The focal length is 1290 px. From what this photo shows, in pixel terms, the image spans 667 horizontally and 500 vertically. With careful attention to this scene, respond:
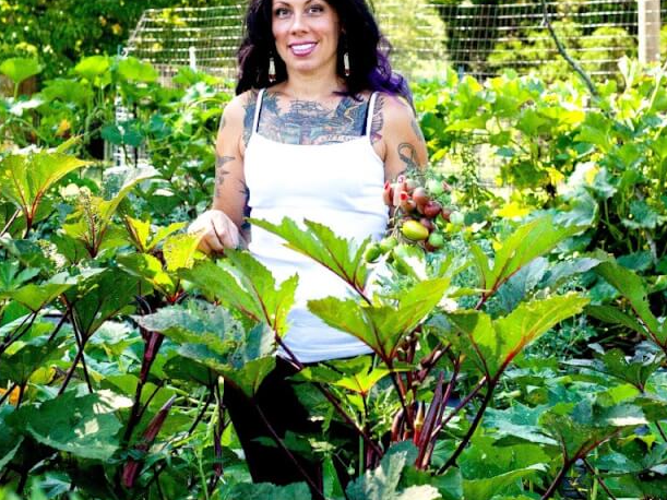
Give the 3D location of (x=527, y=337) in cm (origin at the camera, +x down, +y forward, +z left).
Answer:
(9, 125, -19)

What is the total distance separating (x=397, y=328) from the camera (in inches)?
48.4

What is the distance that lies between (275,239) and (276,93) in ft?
1.30

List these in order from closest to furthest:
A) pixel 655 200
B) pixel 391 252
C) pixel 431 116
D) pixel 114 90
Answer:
1. pixel 391 252
2. pixel 655 200
3. pixel 431 116
4. pixel 114 90

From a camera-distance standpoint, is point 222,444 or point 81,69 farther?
point 81,69

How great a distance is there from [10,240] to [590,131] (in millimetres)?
2541

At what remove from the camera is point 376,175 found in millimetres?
2201

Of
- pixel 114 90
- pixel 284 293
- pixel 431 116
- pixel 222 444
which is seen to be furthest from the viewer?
pixel 114 90

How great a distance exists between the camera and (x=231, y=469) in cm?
190

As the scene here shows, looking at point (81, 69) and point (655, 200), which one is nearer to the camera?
point (655, 200)

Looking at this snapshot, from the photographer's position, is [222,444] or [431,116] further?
[431,116]

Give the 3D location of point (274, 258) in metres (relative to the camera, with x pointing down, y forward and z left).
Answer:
(0.01, 2.07, 0.09)

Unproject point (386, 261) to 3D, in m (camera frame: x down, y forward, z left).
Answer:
(0.02, 1.70, -0.07)

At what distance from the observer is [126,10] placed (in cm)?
1944

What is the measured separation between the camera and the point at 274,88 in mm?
2415

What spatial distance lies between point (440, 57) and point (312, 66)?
12851 mm

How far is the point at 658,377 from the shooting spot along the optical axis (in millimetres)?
2123

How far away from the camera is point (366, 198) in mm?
2188

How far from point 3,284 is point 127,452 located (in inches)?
9.9

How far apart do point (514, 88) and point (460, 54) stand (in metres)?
11.3

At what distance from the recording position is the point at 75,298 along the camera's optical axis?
1543 millimetres

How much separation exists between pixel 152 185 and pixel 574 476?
1.43 metres

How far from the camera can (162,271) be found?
151 centimetres
